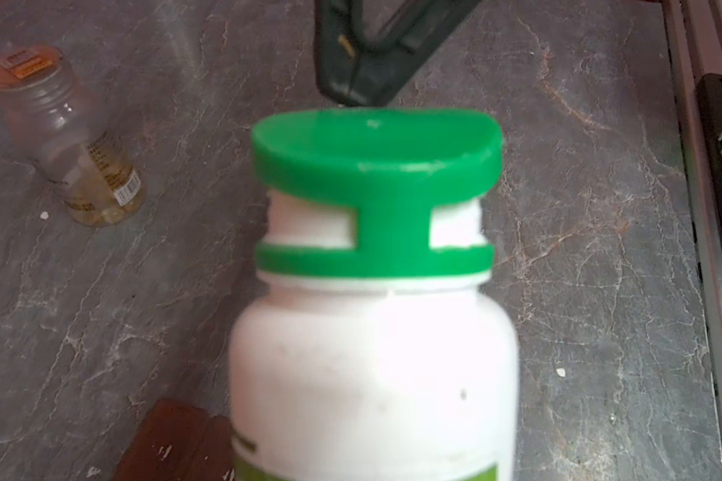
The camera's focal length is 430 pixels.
**Question:** Let's figure out how wide the jar at (67,148) is. Roughly is fine.
**Answer:** 5 centimetres

**Question:** Could you estimate how far the jar at (67,148) is from the camera? Roughly is fine.
**Answer:** 24 centimetres

